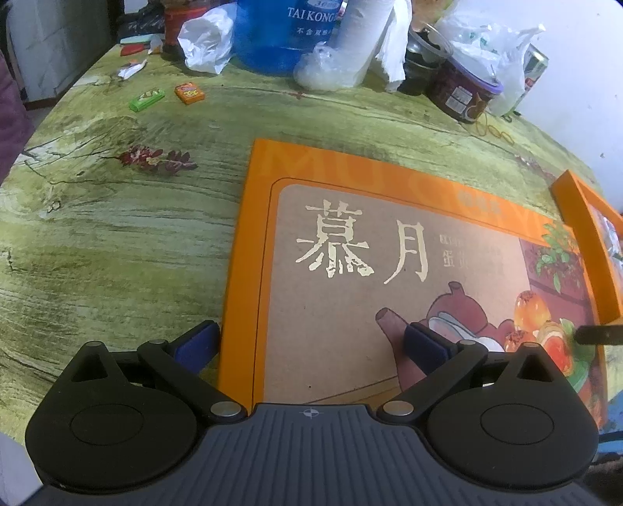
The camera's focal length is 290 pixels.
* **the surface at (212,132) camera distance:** 233 millimetres
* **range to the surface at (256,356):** 127 millimetres
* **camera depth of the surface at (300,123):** 262 millimetres
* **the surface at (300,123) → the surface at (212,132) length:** 84 millimetres
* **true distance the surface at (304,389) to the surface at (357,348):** 33 millimetres
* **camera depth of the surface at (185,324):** 161 millimetres
